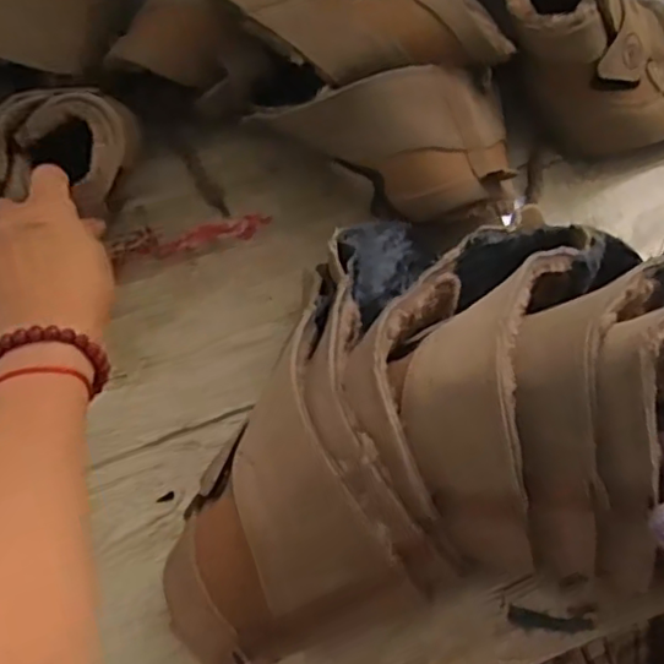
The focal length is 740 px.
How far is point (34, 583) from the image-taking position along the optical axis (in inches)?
12.79

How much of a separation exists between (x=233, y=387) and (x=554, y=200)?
293 millimetres

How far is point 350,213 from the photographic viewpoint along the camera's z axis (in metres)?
0.59

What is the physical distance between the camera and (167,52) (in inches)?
22.92

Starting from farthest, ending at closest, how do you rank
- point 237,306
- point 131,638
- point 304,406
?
point 237,306 > point 131,638 > point 304,406

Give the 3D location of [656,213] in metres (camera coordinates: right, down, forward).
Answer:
(0.263, -0.095, 0.566)

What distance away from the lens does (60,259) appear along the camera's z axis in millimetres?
467

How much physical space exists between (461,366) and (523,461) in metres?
0.06

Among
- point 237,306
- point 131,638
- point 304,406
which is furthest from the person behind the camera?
point 237,306

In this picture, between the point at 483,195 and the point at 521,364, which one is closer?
the point at 521,364

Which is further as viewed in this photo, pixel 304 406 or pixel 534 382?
pixel 304 406

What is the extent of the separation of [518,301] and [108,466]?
309mm

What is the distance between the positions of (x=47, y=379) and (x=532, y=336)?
0.822 feet

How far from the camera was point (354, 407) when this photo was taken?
0.37 m

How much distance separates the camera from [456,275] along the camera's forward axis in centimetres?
40.8

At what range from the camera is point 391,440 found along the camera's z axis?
37.0cm

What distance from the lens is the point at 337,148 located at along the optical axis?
1.771 feet

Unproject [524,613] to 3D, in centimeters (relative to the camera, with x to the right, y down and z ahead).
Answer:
(11.7, 16.9, 45.0)

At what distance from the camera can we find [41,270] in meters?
0.46

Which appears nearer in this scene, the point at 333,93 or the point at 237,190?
the point at 333,93

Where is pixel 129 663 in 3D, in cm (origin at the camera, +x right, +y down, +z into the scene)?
(-11.8, 19.9, 49.3)

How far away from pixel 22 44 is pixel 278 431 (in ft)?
1.22

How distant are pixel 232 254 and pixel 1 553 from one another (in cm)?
32.5
